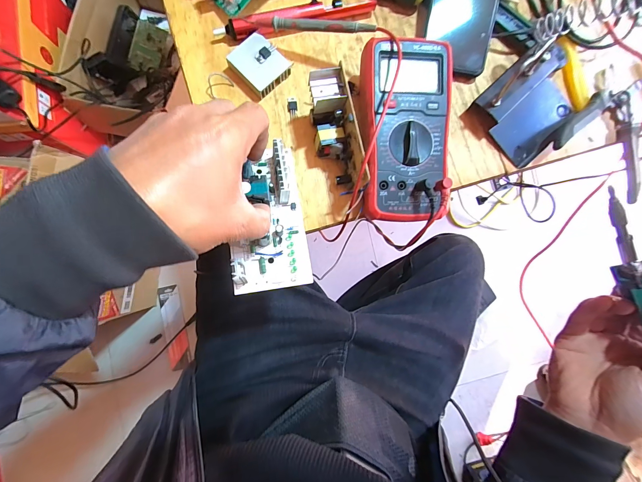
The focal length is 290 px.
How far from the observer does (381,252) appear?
89.0 centimetres

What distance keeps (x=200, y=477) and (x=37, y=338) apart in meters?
0.171

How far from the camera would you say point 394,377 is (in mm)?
433

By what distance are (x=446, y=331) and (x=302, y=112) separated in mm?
395

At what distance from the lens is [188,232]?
0.169 metres

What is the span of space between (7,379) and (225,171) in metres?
0.145

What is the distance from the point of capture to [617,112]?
352mm

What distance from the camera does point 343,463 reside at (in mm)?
254

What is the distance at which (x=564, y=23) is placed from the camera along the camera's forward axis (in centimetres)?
29.3

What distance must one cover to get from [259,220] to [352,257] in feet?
2.256

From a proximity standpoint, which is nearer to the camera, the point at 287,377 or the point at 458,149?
the point at 458,149

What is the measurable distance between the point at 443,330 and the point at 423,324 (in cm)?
3.5

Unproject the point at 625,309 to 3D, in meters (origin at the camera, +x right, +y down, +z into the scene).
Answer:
(0.283, 0.063, 0.269)

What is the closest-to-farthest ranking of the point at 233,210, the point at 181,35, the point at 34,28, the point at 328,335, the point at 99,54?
the point at 233,210, the point at 181,35, the point at 328,335, the point at 34,28, the point at 99,54

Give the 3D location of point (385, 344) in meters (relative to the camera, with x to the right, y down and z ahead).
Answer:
(0.096, 0.154, 0.431)

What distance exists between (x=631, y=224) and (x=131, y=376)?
238.8cm

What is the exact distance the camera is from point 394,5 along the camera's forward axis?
34.7 centimetres

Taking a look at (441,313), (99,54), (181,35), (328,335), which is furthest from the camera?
(99,54)

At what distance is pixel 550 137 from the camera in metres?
0.341

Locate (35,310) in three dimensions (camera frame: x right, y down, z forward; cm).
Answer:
(-13.4, 3.3, 13.5)

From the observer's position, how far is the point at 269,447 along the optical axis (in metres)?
0.266

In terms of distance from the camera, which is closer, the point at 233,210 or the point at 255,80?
the point at 233,210

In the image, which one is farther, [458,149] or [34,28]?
[34,28]
